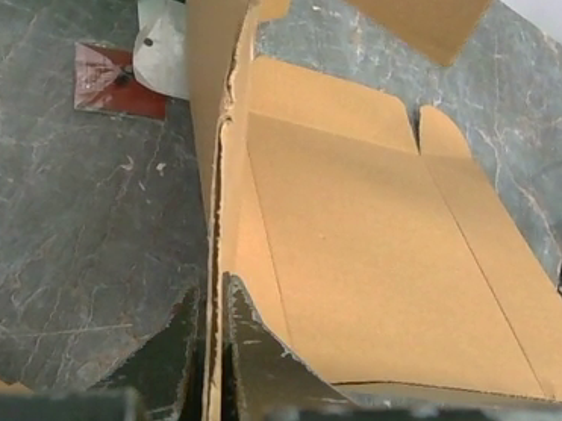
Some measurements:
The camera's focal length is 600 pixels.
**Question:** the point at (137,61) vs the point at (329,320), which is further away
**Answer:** point at (137,61)

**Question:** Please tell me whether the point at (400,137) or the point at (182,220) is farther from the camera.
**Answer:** point at (400,137)

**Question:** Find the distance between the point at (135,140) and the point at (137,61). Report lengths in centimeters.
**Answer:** 7.2

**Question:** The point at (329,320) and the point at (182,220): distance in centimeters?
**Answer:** 12.3

